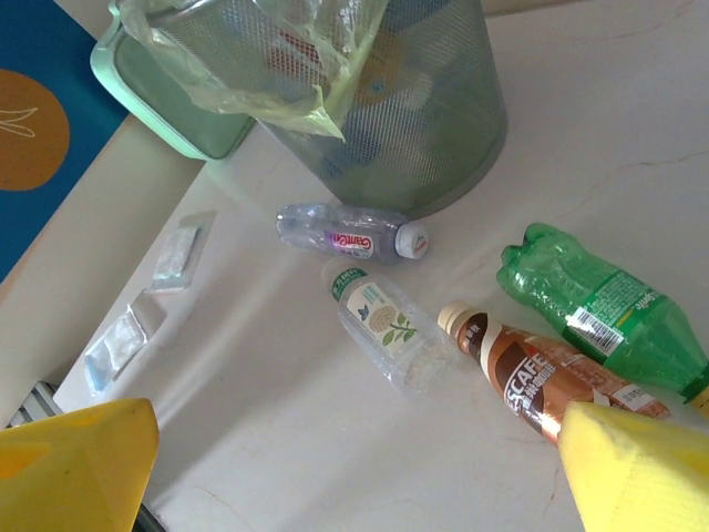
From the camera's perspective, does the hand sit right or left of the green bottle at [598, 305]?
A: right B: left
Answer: B
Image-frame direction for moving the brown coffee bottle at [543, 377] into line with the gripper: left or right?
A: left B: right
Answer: A
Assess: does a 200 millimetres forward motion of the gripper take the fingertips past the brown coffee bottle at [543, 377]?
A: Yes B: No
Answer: A
